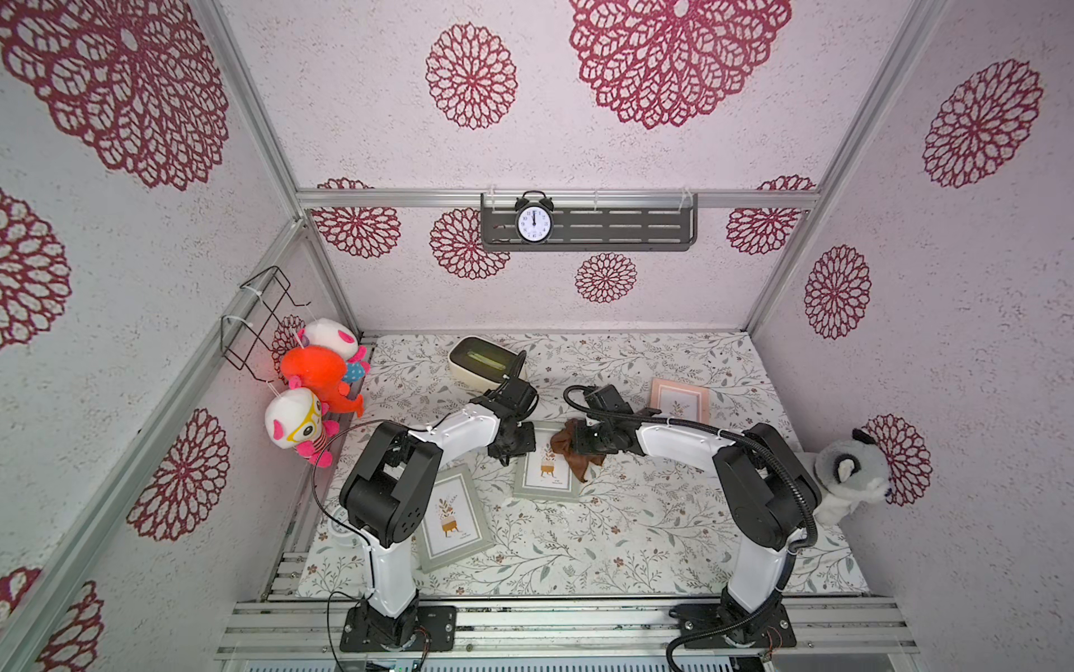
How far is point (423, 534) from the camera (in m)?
0.849
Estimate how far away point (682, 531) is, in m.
0.873
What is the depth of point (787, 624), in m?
0.754
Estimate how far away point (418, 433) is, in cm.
54.1
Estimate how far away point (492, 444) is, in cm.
69.7
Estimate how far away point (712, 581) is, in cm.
81.2
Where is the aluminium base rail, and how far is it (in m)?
(484, 625), 0.767 m
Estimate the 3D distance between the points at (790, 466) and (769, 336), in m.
0.796
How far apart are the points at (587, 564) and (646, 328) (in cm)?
72.7
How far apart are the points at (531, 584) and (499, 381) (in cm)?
45.9
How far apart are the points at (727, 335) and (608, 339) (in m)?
0.359
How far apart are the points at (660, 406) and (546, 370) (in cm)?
31.6
